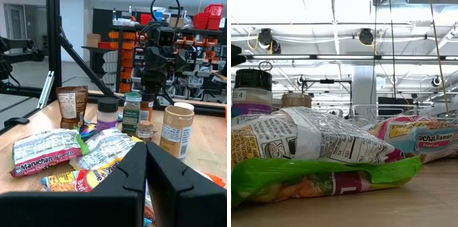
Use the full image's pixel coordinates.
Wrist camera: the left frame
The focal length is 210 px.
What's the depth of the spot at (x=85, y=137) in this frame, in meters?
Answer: approximately 0.485 m
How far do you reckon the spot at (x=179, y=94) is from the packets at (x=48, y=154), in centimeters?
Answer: approximately 212.2 cm
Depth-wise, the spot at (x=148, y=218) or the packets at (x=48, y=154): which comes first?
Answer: the spot at (x=148, y=218)
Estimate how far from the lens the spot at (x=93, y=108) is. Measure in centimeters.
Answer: approximately 71.3 cm
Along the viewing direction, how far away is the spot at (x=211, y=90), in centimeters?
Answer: approximately 331.7 cm
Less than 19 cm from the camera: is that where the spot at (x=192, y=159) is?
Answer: no
